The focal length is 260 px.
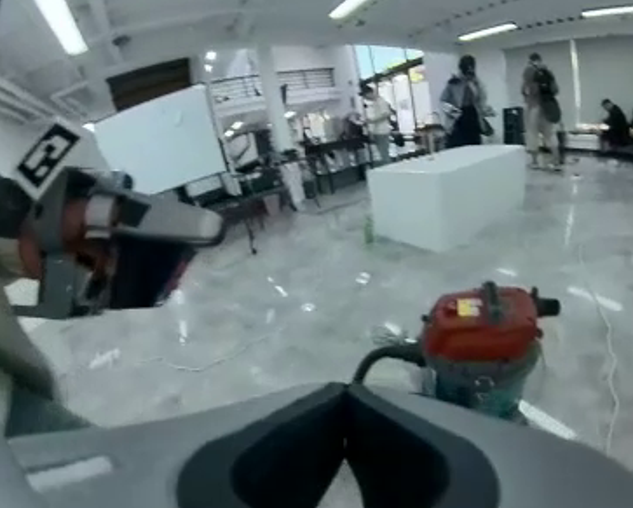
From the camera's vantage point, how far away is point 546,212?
1.821 m

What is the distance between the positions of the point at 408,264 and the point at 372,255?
0.326 metres

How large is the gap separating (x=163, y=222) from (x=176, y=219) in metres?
0.010

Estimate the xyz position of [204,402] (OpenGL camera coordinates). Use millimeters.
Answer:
(-504, -649, -1043)

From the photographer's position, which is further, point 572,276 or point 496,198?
point 496,198

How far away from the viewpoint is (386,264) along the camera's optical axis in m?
1.754

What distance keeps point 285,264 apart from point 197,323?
827mm

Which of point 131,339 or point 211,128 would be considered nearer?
point 131,339

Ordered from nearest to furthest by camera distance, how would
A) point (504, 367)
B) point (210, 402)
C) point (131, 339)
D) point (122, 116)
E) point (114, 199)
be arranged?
point (114, 199) < point (504, 367) < point (210, 402) < point (131, 339) < point (122, 116)

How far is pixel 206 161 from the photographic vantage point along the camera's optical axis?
238.5 centimetres

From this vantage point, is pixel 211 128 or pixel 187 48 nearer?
pixel 211 128

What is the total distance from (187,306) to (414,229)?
1798 mm

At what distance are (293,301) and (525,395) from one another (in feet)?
4.253

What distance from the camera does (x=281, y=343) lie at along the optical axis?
4.276ft

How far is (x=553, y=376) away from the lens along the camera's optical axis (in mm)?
672

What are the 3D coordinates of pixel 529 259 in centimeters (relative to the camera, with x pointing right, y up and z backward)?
(131.8, -3.4, -132.7)

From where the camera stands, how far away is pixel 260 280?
6.602ft

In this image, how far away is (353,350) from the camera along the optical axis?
113.0 centimetres

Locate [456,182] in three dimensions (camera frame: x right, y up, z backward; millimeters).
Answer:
(920, 481, -1561)

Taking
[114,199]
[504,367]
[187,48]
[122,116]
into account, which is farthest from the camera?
[187,48]

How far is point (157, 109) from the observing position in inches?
84.21

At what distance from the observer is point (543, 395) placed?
2.081 ft

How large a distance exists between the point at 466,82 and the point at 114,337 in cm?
386.7
